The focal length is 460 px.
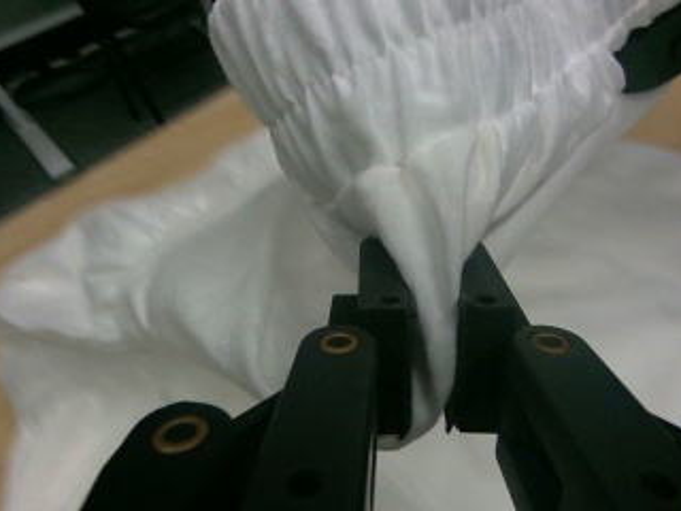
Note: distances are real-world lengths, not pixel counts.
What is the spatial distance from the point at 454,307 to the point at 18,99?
2.196 metres

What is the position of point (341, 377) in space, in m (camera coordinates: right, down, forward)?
(0.000, 0.017, 0.066)

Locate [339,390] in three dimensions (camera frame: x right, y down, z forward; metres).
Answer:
(0.000, 0.019, 0.064)

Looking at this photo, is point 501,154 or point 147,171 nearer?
point 501,154

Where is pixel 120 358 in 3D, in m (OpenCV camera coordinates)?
(-0.134, 0.063, 0.292)

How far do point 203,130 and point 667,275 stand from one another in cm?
38.1

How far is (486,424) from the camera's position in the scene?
81mm

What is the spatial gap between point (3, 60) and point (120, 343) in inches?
77.98

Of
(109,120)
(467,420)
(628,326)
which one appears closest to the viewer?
(467,420)

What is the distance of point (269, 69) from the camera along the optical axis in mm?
98

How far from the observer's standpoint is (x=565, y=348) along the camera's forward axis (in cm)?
7.0

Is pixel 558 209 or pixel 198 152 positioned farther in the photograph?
pixel 198 152

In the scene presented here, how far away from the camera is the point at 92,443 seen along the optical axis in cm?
26.0

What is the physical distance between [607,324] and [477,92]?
0.656 ft

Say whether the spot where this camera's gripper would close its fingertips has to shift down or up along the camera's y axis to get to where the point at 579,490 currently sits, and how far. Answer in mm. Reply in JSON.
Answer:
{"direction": "down", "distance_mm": 20}

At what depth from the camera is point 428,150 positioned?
98 millimetres

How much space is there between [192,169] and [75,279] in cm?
12.8

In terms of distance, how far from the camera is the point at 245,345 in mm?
257

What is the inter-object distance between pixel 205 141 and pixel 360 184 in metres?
0.352

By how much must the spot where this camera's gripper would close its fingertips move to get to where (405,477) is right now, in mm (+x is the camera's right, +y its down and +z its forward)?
(13, 100, 108)

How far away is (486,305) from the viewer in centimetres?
7.7

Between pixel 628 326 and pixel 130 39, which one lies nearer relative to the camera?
pixel 628 326

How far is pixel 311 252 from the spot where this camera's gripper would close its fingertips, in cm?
19.2

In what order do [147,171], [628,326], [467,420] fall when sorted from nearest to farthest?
[467,420] < [628,326] < [147,171]

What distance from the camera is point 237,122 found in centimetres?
42.8

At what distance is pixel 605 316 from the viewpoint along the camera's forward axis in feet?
0.823

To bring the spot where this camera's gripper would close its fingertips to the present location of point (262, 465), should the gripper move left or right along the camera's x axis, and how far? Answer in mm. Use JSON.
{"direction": "left", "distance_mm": 27}
